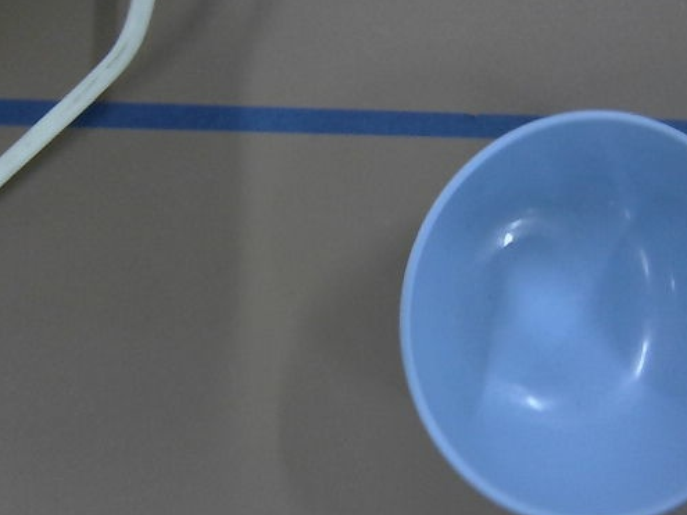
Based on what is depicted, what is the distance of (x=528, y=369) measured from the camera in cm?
25.5

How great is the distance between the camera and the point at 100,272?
26.9 cm

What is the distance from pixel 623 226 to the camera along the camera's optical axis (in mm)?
246

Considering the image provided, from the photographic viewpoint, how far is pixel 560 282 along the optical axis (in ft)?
0.838

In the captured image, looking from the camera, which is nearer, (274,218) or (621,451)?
(621,451)

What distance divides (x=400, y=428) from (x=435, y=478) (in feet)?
0.083

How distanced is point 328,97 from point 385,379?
113 mm

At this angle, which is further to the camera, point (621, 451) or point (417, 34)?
point (417, 34)

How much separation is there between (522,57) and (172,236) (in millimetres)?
154

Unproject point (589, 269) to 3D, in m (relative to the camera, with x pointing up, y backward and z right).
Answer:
(-0.005, -0.254, 0.095)

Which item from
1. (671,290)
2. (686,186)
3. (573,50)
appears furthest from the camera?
(573,50)

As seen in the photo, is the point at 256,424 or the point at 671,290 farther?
the point at 256,424

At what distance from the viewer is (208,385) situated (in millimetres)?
271

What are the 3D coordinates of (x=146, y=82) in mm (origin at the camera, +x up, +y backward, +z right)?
(66, -266, -74)

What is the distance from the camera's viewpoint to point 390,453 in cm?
27.3

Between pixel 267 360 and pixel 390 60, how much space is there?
0.127 meters

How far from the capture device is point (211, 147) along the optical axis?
0.268 m

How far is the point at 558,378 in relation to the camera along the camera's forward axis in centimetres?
25.5

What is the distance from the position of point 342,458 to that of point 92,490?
9.4cm

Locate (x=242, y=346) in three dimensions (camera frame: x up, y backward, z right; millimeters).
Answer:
(-34, -271, -39)

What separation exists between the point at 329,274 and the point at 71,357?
0.101 metres

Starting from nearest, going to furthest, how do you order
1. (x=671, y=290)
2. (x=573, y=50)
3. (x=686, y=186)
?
1. (x=686, y=186)
2. (x=671, y=290)
3. (x=573, y=50)

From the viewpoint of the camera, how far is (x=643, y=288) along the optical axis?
248mm
